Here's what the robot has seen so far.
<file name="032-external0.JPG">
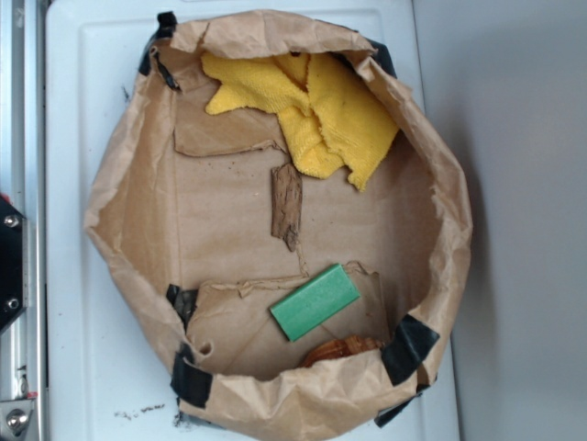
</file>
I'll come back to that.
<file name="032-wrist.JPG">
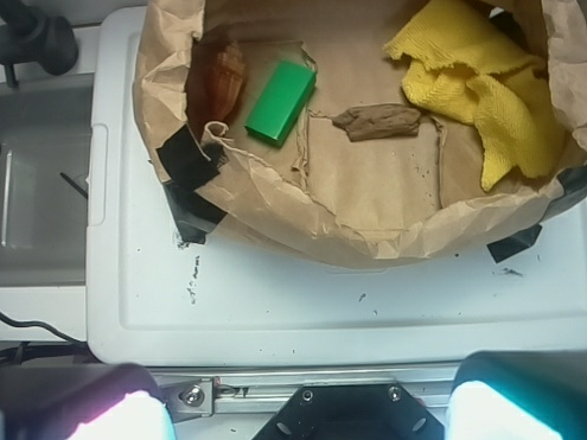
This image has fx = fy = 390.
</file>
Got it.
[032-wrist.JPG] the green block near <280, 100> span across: 3.1 cm
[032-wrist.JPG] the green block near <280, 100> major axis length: 6.5 cm
